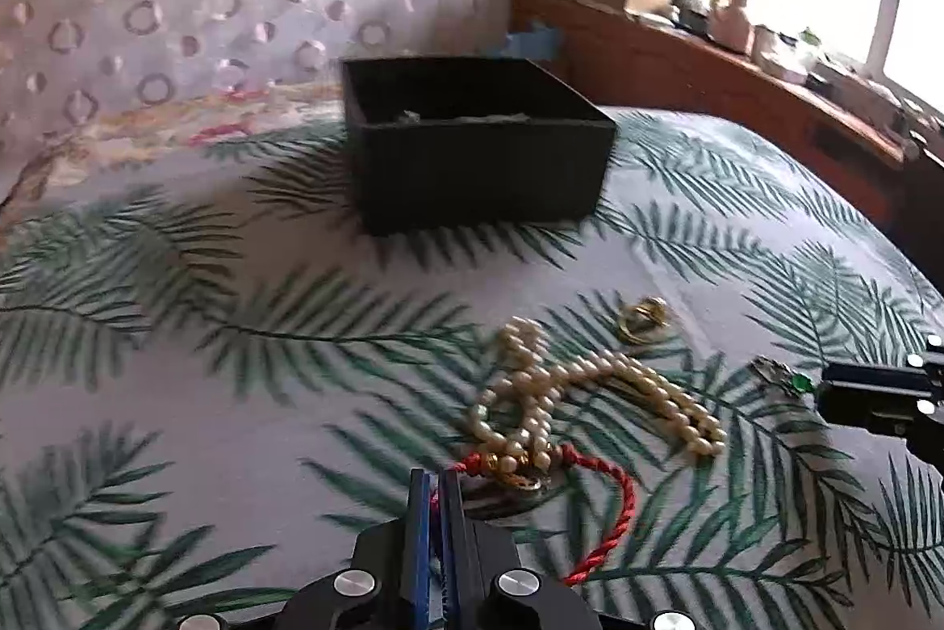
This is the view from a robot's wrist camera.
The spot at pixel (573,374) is 0 millimeters above the table.
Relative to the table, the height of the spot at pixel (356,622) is 55 millimeters.
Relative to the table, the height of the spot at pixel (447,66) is 51 millimeters.
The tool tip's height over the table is 16 millimeters.
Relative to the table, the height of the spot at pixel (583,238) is 0 millimeters.
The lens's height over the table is 136 millimeters.
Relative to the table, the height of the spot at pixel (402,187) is 26 millimeters.
